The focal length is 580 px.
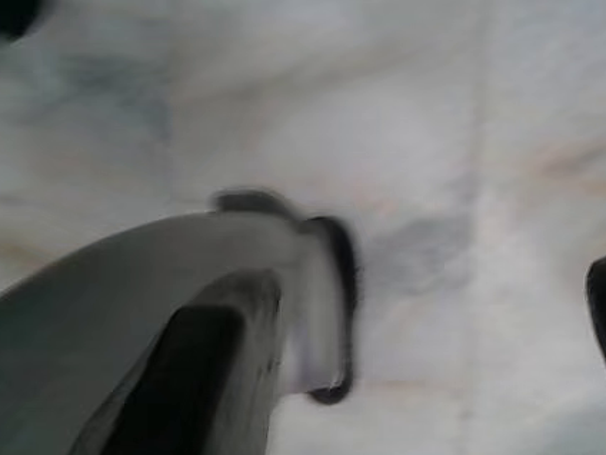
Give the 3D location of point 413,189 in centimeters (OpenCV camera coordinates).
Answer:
(11.2, -3.8, 57.6)

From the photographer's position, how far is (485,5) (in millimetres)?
541

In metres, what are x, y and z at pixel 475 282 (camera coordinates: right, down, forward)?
(0.172, 0.055, 0.562)

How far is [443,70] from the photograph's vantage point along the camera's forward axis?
1.827ft

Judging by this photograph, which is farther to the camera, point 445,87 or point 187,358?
point 445,87

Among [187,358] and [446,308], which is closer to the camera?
[187,358]

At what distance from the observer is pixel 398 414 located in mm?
595

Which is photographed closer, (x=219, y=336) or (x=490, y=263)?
(x=219, y=336)

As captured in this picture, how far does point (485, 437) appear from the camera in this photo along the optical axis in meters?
0.571

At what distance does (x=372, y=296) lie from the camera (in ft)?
1.950

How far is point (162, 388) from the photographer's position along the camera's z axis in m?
0.064

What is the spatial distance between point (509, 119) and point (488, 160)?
0.144 feet

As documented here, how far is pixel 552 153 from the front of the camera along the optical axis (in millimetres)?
539

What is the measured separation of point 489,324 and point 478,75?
0.797 feet

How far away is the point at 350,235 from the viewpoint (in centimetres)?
60.0

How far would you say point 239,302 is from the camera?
0.081 metres

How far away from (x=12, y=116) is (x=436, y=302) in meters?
0.612

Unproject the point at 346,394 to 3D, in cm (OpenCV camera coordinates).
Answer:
(4.7, 18.0, 61.1)

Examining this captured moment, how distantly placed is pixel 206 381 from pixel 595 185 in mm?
551

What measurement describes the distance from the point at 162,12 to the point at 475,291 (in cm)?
44.6

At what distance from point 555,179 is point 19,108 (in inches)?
26.58
